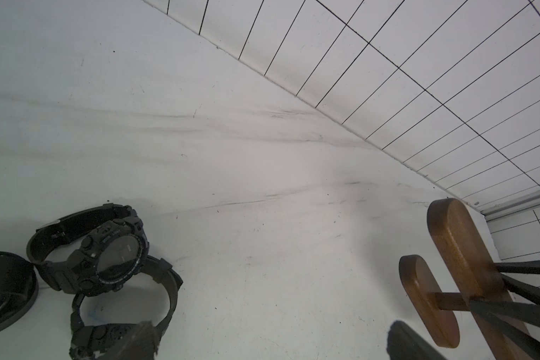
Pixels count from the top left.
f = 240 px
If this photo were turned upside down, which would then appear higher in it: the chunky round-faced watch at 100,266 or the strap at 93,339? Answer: the strap
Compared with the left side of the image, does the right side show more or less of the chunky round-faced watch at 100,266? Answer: less
